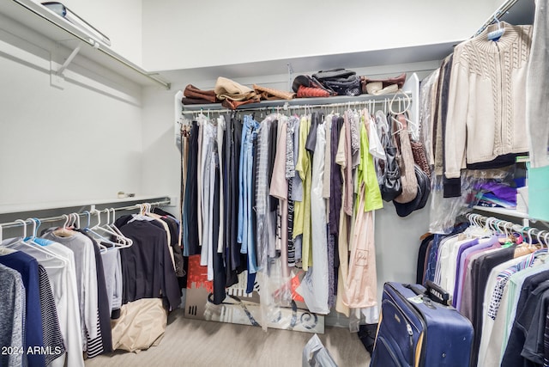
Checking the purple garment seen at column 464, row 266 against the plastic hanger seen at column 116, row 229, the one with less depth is the purple garment.
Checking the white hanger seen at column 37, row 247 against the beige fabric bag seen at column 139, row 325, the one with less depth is the white hanger.
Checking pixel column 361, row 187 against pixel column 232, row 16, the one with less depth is pixel column 361, row 187.
